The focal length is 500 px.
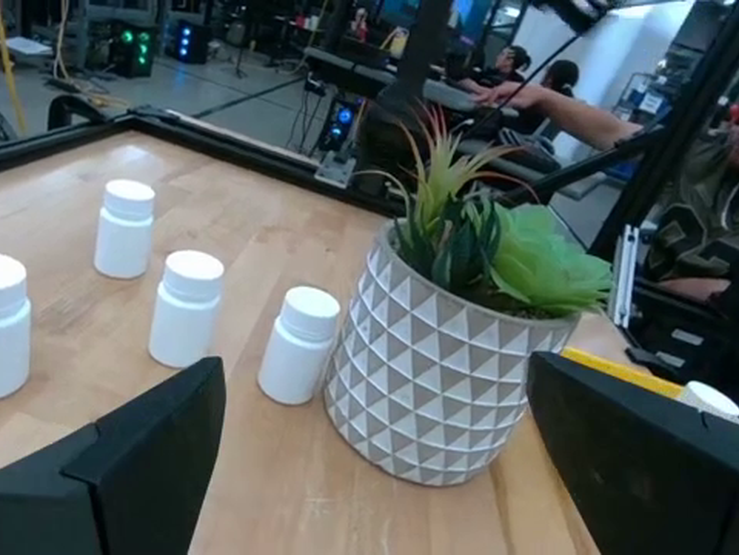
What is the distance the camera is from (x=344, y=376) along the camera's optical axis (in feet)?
1.022

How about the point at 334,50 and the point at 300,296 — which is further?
the point at 334,50

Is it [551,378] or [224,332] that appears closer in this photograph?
[551,378]

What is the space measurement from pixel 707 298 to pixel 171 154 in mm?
846

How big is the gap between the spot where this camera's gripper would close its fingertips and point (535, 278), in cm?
17.1

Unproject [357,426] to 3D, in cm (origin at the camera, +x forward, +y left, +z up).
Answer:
(30.6, 0.8, -9.1)

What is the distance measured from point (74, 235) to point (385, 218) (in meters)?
0.440

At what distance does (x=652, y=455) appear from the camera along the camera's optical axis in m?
0.074

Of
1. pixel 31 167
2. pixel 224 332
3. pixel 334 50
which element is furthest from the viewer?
pixel 334 50

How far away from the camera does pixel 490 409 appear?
282 millimetres

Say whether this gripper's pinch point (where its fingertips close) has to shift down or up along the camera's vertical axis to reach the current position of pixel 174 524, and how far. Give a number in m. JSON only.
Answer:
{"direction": "down", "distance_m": 0.020}

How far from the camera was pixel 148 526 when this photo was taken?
0.226 feet

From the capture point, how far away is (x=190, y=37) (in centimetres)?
456.0

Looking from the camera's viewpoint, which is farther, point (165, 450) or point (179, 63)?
point (179, 63)

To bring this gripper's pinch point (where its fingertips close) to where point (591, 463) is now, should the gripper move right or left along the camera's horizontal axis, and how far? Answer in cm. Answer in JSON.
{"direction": "right", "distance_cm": 3.7}

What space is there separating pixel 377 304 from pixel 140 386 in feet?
0.507

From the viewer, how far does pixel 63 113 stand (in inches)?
24.33

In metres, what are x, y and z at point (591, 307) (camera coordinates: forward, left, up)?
(0.271, -0.116, -0.016)

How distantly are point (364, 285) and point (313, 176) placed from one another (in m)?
0.474

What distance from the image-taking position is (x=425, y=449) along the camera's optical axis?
293 millimetres

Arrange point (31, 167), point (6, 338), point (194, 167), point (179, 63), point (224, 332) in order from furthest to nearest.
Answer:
point (179, 63) > point (194, 167) > point (31, 167) > point (224, 332) > point (6, 338)

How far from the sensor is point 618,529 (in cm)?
8.2

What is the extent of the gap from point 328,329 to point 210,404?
0.216 meters

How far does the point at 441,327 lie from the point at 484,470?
136mm

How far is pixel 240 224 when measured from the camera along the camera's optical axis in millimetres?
550

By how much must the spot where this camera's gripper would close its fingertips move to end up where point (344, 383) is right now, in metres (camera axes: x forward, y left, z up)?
(0.202, 0.017, -0.046)

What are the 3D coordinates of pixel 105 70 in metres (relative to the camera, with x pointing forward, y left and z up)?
(4.273, 2.373, 1.861)
